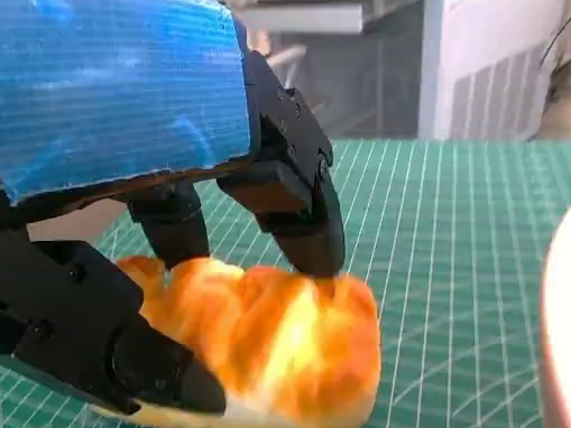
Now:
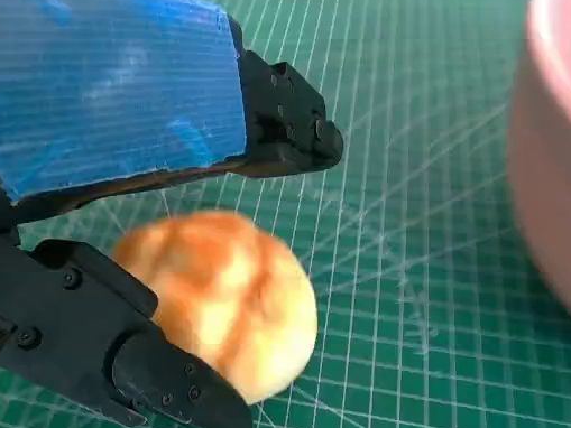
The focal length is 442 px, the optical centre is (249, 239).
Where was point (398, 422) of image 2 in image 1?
out of view
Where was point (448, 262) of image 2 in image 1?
out of view
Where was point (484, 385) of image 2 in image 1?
out of view
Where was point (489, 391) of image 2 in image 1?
out of view
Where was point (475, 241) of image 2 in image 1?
out of view
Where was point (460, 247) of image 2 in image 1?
out of view
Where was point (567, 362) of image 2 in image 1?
out of view
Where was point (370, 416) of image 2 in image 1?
out of view
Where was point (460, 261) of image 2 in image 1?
out of view
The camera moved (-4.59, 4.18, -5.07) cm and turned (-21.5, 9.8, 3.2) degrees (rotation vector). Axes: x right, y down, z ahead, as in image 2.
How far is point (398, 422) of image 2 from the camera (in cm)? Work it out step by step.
In image 1: out of view, so can't triangulate
Depth by eye ≈ 15.2 cm
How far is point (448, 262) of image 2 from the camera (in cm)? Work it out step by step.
In image 1: out of view, so can't triangulate
Depth by eye ≈ 18.4 cm
